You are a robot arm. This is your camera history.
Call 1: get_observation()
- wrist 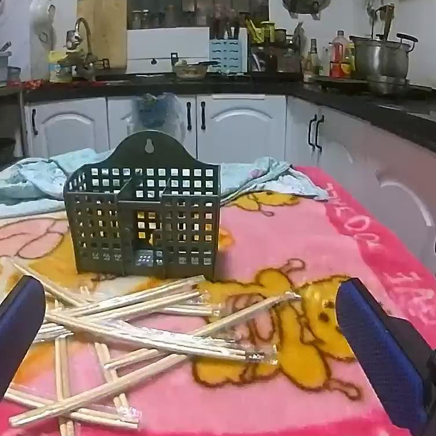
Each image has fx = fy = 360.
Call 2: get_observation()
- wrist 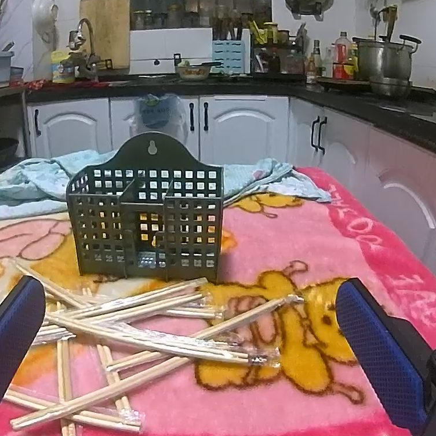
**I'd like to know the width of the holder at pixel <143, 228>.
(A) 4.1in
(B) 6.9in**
B

